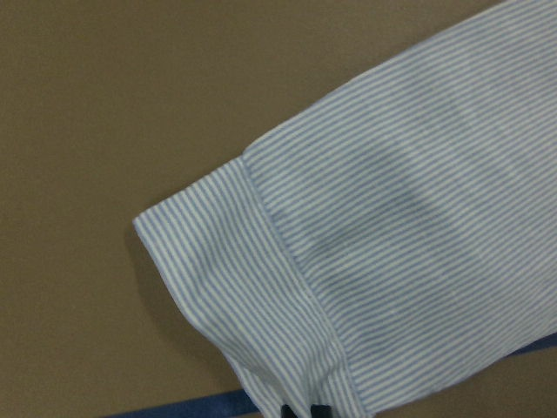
For this image, determine the depth of the spot at (385, 279). I need it in inches. Answer in JSON. Answer: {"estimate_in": 6.0}
How far is the spot at (157, 130) from where the picture was taken? I need it in inches. Answer in JSON. Answer: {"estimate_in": 5.7}
Tell me how far into the scene the spot at (166, 271) sits, measured from the camera. I need it in inches. Answer in JSON. Answer: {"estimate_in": 5.4}
What's the depth of the spot at (422, 40) in this frame? I need it in inches. Answer in JSON. Answer: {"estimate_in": 6.5}
What's the camera depth reading for the spot at (405, 80)? I need it in inches. Answer in JSON. Answer: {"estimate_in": 6.3}
Estimate the camera's range to the spot at (433, 107). I need it in inches. Answer in JSON. Answer: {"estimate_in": 6.3}
What is the direct line distance between the spot at (405, 80) and the spot at (252, 323)? I need it in inches. Answer in JSON. Answer: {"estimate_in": 4.3}
